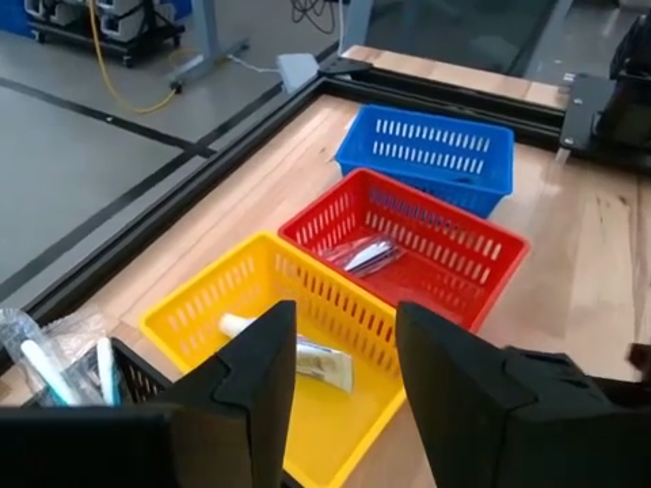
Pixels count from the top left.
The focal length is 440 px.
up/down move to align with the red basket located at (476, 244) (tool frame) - 0.060 meters down
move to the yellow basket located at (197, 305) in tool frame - 0.086 meters to the left; 0.083 meters down; 0.170 meters forward
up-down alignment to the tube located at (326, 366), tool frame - 0.115 meters down
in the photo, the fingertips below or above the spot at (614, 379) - above
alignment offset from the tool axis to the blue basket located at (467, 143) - 0.151 meters to the right; 0.003 meters up
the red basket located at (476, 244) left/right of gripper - right
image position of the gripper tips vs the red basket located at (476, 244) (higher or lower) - lower
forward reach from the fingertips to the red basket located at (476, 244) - 0.228 meters
